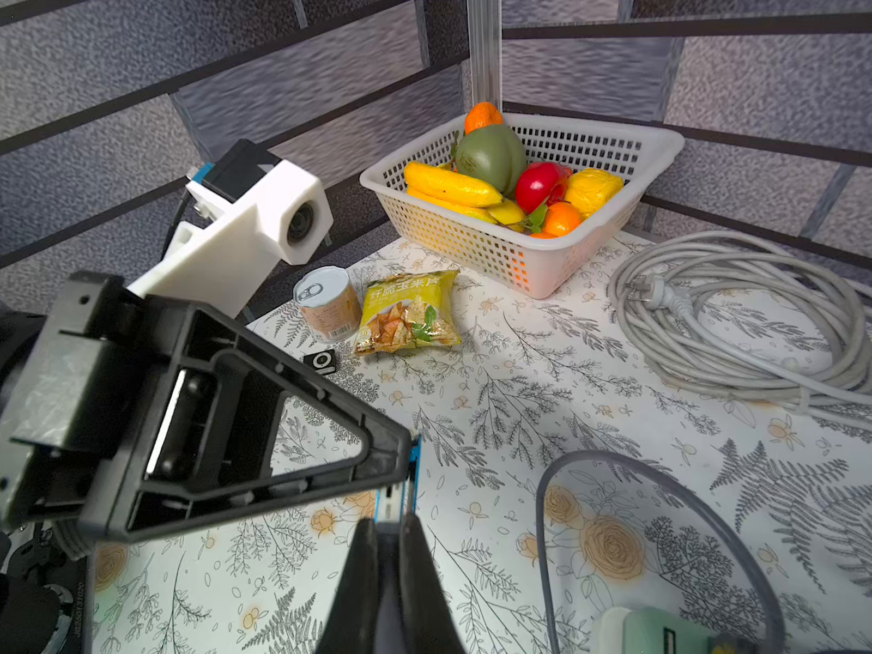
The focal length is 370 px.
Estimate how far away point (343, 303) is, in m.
0.452
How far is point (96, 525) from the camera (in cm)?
9.6
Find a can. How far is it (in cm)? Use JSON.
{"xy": [325, 296], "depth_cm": 44.8}
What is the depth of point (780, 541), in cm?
24.8
